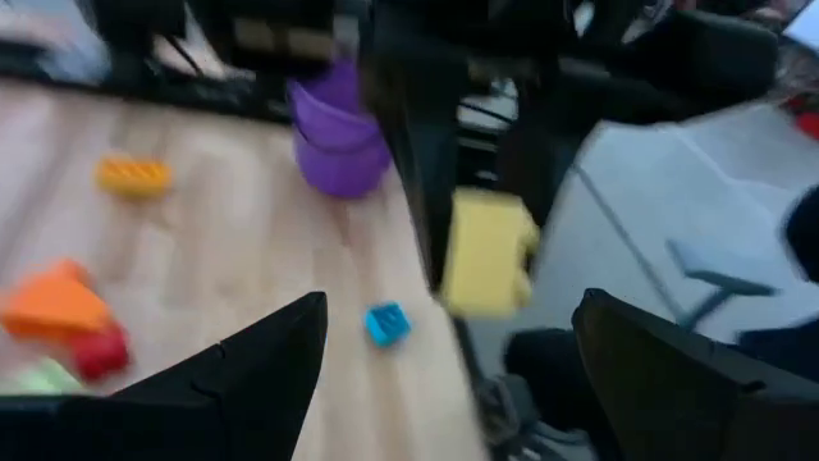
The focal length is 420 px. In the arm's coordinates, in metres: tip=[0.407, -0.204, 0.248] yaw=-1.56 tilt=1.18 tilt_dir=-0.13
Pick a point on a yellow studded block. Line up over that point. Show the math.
Yellow studded block: pixel (493, 231)
Going straight down, the gripper lands: below the picture
Offset right in the picture ≈ 0.012 m
Offset up in the picture ≈ 0.027 m
Picture right, in the arm's axes = (cos(yaw), sin(yaw)) = (cos(-1.56), sin(-1.56)) = (0.011, -1.000)
Picture up, in the arm's axes = (-sin(yaw), cos(yaw)) = (1.000, 0.011)
Move = offset right * picture right + offset up * picture up = 0.012 * (0.011, -1.000) + 0.027 * (1.000, 0.011) = (0.027, -0.012) m
Goal = tip + move = (0.407, -0.204) + (0.027, -0.012) = (0.434, -0.216) m
Distance to move = sqrt(0.027^2 + (-0.012)^2) = 0.030 m
Lined up before moving (within 0.02 m)? 0.030 >= 0.02, so no
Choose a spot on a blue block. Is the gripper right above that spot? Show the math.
Blue block: pixel (388, 325)
Going straight down, the gripper lands: below the picture
Offset right in the picture ≈ 0.046 m
Offset up in the picture ≈ 0.155 m
Picture right, in the arm's axes = (cos(yaw), sin(yaw)) = (cos(-1.56), sin(-1.56)) = (0.011, -1.000)
Picture up, in the arm's axes = (-sin(yaw), cos(yaw)) = (1.000, 0.011)
Move = offset right * picture right + offset up * picture up = 0.046 * (0.011, -1.000) + 0.155 * (1.000, 0.011) = (0.156, -0.044) m
Goal = tip + move = (0.407, -0.204) + (0.156, -0.044) = (0.563, -0.248) m
Distance to move = sqrt(0.156^2 + (-0.044)^2) = 0.162 m
Lined up (within 0.02 m)? 0.162 >= 0.02, so no
